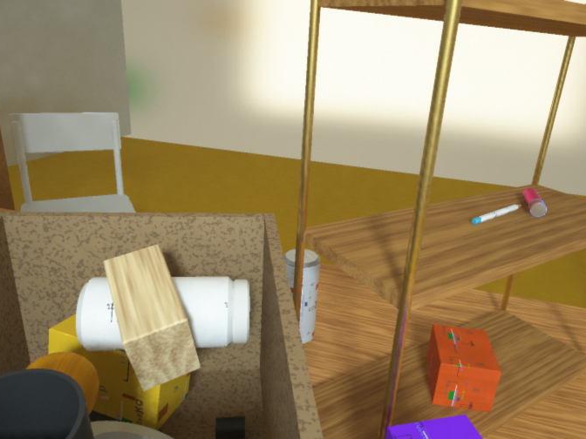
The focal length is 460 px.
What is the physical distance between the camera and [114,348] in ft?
1.404

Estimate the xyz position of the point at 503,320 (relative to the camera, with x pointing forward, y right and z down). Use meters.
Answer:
(0.733, 0.339, 0.164)

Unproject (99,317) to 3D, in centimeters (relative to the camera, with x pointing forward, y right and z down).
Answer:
(41.1, -16.7, 8.5)

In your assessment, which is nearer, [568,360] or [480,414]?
[480,414]

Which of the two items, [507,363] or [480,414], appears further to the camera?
[507,363]

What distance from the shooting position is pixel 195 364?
42.7 cm

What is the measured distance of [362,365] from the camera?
0.639 meters

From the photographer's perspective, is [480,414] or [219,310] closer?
[219,310]

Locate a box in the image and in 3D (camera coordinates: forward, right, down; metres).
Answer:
[461, 368], at (0.531, 0.196, 0.174)

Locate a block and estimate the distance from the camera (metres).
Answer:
[150,317], 0.389 metres

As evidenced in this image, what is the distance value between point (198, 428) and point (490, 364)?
34.3 cm

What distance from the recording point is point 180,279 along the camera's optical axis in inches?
17.50

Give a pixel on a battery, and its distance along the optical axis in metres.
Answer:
[534,202], 0.544 metres

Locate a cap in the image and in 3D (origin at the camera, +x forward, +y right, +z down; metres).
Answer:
(230, 428), at (0.501, -0.067, 0.224)

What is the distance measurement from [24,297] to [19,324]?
32 millimetres

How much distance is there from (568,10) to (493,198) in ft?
0.986

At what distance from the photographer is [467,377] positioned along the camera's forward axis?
21.01 inches

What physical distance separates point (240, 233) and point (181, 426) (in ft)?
0.741

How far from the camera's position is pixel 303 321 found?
657mm

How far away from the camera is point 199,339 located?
42.8 centimetres

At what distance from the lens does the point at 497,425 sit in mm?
538
